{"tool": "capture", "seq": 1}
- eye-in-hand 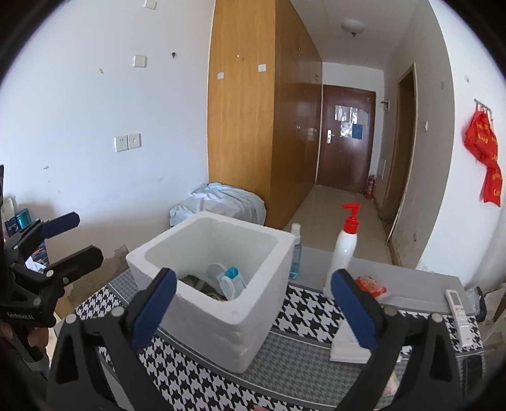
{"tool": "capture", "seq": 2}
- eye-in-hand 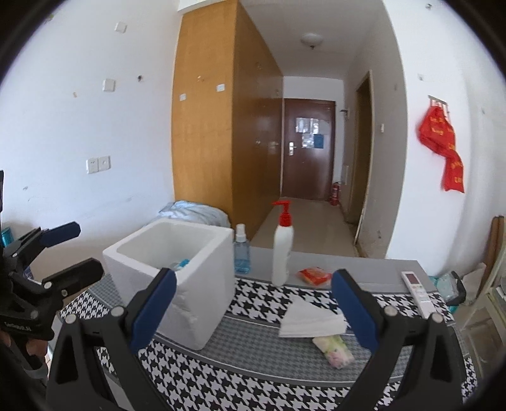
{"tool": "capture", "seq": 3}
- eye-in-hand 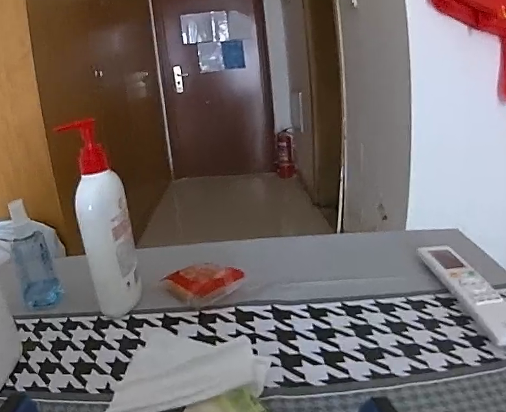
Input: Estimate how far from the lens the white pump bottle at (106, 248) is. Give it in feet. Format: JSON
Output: {"value_ft": 1.2}
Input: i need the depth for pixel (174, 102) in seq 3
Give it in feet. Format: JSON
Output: {"value_ft": 12.1}
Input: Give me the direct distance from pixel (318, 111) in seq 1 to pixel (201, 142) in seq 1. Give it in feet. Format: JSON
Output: {"value_ft": 7.9}
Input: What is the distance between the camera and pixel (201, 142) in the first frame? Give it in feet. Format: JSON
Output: {"value_ft": 4.9}
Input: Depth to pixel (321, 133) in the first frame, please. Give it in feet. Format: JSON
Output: {"value_ft": 10.7}
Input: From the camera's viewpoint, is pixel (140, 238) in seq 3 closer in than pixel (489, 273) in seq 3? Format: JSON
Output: {"value": false}
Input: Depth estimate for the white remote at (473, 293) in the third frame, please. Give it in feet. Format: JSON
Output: {"value_ft": 1.2}
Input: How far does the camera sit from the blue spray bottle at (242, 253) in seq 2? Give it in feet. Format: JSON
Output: {"value_ft": 1.5}
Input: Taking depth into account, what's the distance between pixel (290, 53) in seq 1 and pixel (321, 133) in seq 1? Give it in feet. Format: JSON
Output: {"value_ft": 7.4}
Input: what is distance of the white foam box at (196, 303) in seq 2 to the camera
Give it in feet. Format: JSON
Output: {"value_ft": 0.8}
